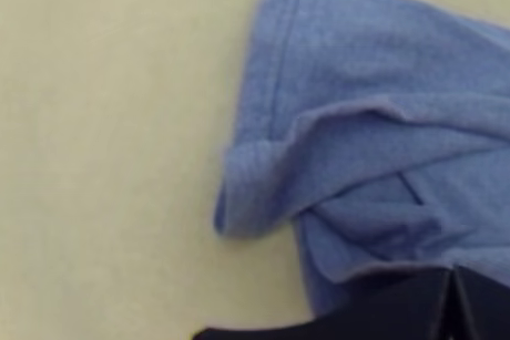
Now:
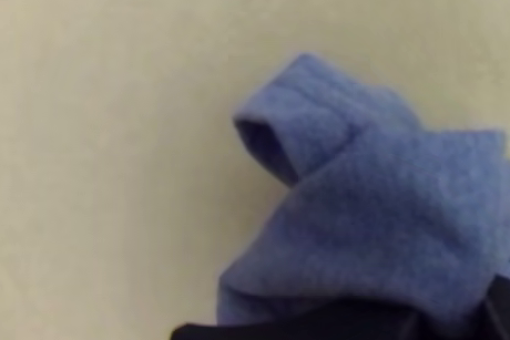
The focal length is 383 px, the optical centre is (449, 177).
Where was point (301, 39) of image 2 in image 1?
out of view
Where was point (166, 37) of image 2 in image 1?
out of view
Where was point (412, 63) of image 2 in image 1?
out of view
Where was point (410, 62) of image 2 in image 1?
out of view
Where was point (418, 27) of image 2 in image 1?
out of view
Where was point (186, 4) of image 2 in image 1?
out of view
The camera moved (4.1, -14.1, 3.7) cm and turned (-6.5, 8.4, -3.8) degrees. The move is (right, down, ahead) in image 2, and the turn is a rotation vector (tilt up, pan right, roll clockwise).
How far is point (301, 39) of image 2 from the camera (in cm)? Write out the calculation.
Same point in image 1: out of view, so can't triangulate
Depth by eye ≈ 20.3 cm
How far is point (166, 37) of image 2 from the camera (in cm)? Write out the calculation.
Same point in image 1: out of view, so can't triangulate
Depth by eye ≈ 15.1 cm
